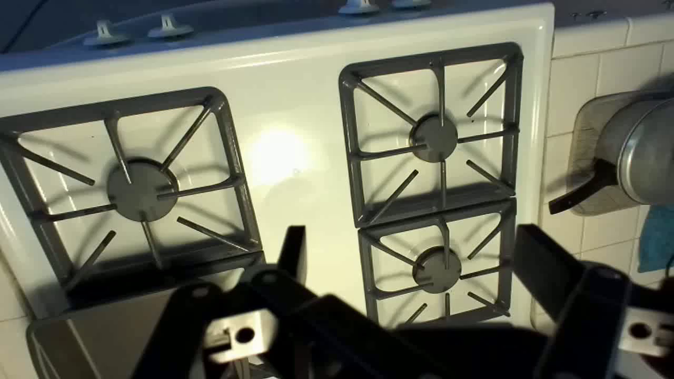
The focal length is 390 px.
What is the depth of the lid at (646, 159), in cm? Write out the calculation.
True span ≈ 13.3 cm
Opposite edges: (646, 115), (646, 203)
Apparent span = 203 − 115 = 88 px
Distance = focal length × true span ÷ apparent span = 390 × 13.3 ÷ 88 = 58.9 cm
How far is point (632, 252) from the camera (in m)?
0.69
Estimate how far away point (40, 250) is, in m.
0.49
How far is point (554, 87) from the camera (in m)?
0.56
